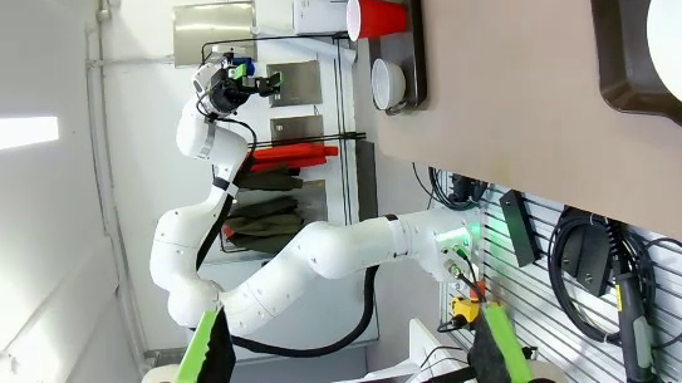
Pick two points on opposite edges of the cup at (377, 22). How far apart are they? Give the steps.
Physical span ≈ 7.7 cm
Edges: (377, 0), (377, 37)
Apparent span = 37 - 0 = 37 px
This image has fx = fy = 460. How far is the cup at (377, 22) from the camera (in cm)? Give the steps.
Depth = focal length × physical span / apparent span = 460 × 7.7 / 37 = 95.7 cm
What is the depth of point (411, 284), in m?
3.318
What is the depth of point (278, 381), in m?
4.028
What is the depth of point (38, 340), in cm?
204.6
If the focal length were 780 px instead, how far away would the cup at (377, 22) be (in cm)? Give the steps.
Depth = focal length × physical span / apparent span = 780 × 7.7 / 37 = 162.3 cm
